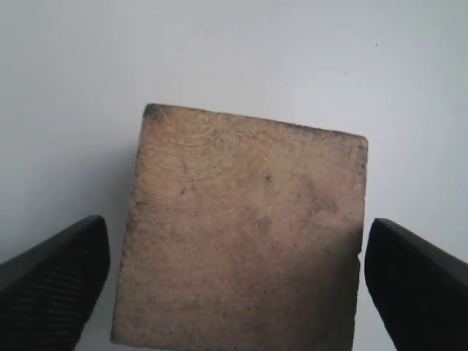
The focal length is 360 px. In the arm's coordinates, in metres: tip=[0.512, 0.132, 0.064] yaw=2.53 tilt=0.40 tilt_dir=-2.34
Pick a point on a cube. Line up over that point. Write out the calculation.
Cube: pixel (245, 230)
Going straight down, the gripper lands at: (238, 262)
Gap right in the picture ≈ 0.000 m
Gap up in the picture ≈ 0.014 m
Picture right, in the arm's axes = (cos(yaw), sin(yaw)) = (cos(2.53), sin(2.53)) = (-0.819, 0.574)
Picture up, in the arm's axes = (-sin(yaw), cos(yaw)) = (-0.574, -0.819)
Move = gap right × picture right + gap up × picture up = 0.000 × (-0.819, 0.574) + 0.014 × (-0.574, -0.819) = (-0.008, -0.011) m
New position = tip + move = (0.512, 0.132) + (-0.008, -0.011) = (0.504, 0.121) m
Distance to move = √((-0.008)² + (-0.011)²) = 0.014 m
Already lined up (within 0.02 m)? 0.014 < 0.02, so yes
